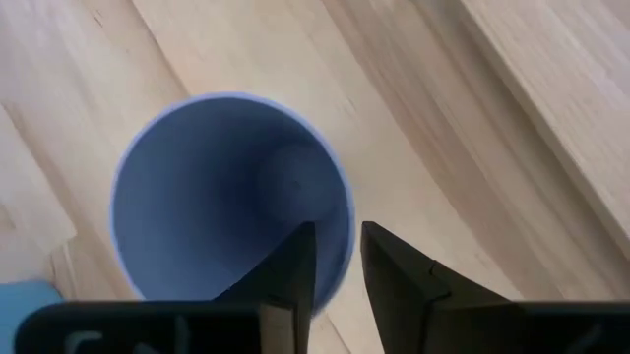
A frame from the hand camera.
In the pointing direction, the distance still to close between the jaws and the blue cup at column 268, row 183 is 11 cm.
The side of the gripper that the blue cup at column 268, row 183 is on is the left.
